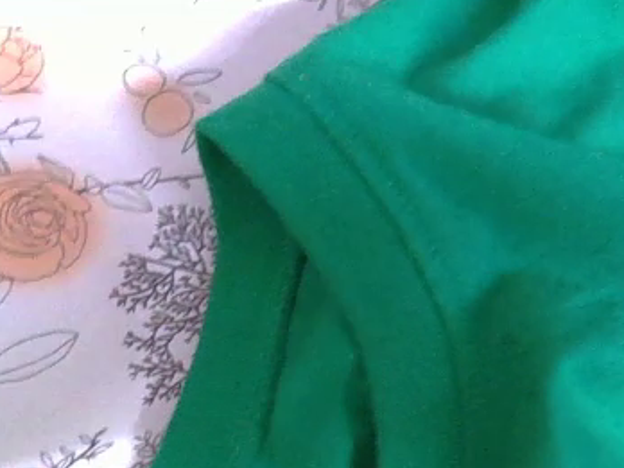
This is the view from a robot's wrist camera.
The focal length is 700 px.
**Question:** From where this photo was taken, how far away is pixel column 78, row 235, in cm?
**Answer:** 17.3 cm

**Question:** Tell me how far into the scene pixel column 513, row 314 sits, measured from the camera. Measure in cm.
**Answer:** 13.1 cm

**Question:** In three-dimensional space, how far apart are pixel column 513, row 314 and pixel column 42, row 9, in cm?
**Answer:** 13.5 cm

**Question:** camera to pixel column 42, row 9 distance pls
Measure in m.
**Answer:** 0.183 m

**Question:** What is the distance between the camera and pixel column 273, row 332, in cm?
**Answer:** 15.6 cm

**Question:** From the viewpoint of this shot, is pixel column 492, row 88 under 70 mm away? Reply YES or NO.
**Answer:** NO

